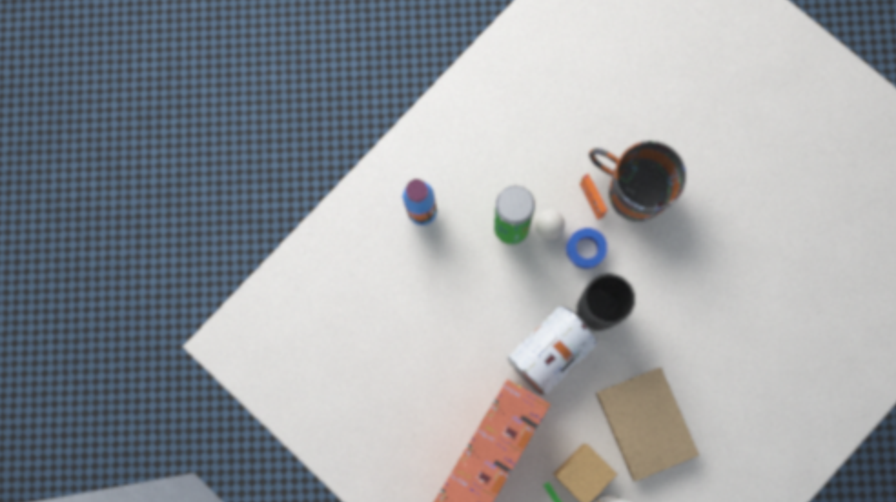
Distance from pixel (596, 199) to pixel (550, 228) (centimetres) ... 7.6 cm
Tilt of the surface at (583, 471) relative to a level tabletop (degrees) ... 0 deg
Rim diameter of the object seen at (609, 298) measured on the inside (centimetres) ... 6.2 cm
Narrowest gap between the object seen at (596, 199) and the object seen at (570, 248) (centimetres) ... 1.8 cm
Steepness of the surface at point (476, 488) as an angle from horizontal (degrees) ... 0 deg
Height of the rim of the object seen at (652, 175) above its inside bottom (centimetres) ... 8.5 cm
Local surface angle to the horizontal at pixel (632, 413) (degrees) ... 0 deg
